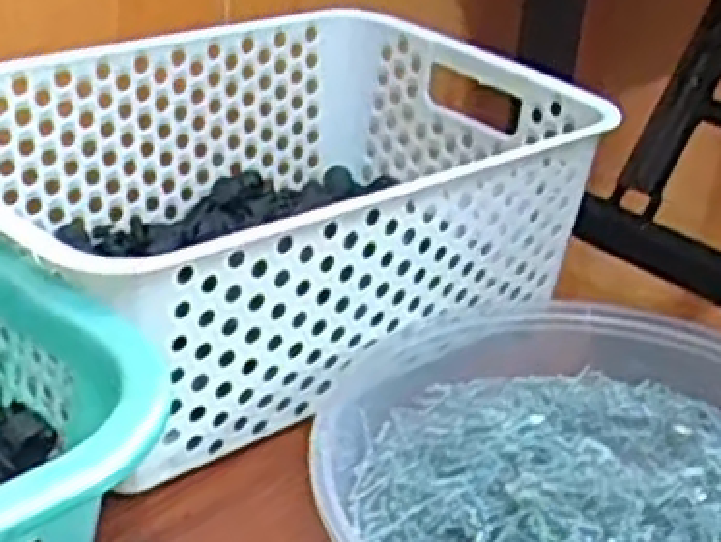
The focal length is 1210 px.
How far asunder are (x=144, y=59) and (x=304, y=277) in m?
0.20

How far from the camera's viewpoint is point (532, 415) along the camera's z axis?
0.52 m

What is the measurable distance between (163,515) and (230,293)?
9.4cm

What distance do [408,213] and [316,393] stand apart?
0.09 m

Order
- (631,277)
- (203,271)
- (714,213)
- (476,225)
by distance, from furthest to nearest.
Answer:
(714,213), (631,277), (476,225), (203,271)

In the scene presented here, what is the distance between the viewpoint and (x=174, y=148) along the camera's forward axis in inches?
25.53

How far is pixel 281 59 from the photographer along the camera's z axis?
68.1 centimetres

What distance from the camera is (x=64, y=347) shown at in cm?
40.9

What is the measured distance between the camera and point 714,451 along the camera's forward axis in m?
0.50

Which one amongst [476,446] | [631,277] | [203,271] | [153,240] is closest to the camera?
[203,271]

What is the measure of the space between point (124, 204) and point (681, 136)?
0.35 metres

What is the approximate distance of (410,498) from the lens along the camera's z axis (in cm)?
46.7

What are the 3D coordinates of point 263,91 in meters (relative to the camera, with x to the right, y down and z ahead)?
(-0.054, -0.099, 0.677)

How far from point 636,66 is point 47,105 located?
688 mm

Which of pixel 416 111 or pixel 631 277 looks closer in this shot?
pixel 416 111

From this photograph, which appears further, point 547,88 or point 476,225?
point 547,88

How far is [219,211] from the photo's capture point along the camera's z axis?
24.93 inches

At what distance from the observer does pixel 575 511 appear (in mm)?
457

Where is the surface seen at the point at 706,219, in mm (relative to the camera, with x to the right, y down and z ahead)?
(432, -64, 1491)

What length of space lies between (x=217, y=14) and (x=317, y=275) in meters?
0.26

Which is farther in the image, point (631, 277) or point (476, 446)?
point (631, 277)

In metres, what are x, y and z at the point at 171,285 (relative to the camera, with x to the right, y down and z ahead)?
(-0.067, 0.005, 0.429)

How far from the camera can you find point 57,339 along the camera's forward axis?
41.1 centimetres
